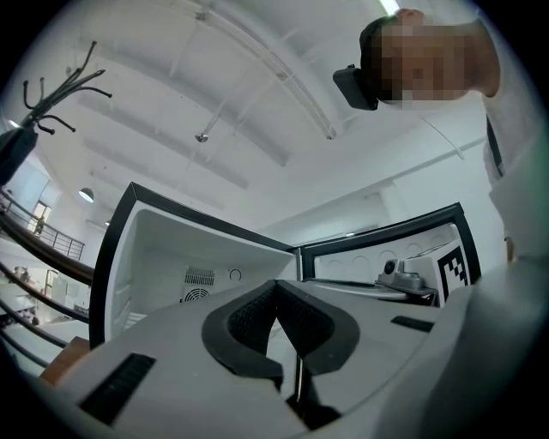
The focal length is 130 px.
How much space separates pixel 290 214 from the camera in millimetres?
3111

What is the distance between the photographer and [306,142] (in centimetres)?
303.1

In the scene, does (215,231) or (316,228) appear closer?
(215,231)

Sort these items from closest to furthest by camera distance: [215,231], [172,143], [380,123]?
[215,231] < [380,123] < [172,143]

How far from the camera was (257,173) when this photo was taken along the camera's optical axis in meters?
4.026

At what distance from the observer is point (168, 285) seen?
0.910 feet

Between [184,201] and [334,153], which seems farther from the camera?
[184,201]

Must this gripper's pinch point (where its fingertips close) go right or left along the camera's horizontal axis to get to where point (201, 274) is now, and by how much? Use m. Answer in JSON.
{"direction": "left", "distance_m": 0.238}

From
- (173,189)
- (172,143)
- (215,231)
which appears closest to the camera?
(215,231)

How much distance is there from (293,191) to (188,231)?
311.9 centimetres

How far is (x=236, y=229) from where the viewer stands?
0.948ft

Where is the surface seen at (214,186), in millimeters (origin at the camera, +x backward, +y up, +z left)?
(-4244, 1168, 2155)

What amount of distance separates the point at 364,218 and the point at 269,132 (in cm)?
357.1

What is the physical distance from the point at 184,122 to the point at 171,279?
12.133 ft

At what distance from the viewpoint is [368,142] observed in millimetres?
2108

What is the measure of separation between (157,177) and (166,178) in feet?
1.230

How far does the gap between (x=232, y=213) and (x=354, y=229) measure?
428.4 cm

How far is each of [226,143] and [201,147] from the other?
0.754 meters

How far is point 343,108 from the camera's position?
2.112 meters

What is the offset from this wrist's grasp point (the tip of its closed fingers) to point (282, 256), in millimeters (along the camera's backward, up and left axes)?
(-275, -61, -15)

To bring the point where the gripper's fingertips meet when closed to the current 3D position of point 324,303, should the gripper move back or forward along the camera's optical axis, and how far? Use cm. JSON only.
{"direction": "back", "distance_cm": 4.4}

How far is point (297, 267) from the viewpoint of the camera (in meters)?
0.381

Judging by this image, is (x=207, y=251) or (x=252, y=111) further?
(x=252, y=111)

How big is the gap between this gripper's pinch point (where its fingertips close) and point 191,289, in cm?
36.7

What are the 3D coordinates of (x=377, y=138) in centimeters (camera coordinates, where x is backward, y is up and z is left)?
(-197.2, 166.0, -209.6)

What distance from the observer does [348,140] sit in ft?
8.046

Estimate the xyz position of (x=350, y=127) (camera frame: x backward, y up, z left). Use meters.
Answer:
(-2.453, 2.212, -1.799)
